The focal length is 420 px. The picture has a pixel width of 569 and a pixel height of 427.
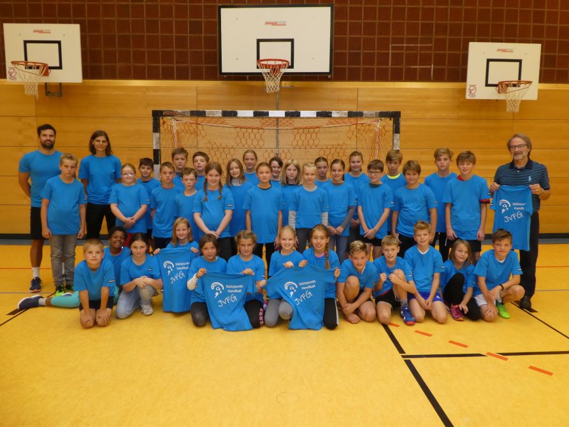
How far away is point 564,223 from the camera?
30.2 ft

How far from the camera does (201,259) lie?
15.1 ft

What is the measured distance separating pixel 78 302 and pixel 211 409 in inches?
109

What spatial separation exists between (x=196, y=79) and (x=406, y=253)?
5.88 meters

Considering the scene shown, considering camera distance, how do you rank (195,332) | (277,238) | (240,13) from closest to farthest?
(195,332) → (277,238) → (240,13)

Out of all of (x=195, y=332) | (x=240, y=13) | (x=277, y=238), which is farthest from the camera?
(x=240, y=13)

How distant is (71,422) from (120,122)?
6.93 metres

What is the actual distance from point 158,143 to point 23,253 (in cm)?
350

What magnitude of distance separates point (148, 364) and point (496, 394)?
2817 mm

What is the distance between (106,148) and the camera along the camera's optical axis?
564 cm

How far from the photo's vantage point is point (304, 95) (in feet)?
28.0

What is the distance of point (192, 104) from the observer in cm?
858

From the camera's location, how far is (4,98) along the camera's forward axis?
8.48 m

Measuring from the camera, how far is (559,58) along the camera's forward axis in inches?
346

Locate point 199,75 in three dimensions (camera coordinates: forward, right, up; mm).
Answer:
(8578, -1727, 2812)

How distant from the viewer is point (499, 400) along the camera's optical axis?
310cm

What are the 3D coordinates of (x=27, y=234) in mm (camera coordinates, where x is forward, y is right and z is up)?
(8906, -5434, -452)

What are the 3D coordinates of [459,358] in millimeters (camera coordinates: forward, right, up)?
(3746, 1560, -1290)

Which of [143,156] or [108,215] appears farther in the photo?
[143,156]

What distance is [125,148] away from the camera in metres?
8.68

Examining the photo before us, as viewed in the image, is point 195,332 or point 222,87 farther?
point 222,87

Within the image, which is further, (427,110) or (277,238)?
(427,110)

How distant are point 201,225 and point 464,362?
3082mm
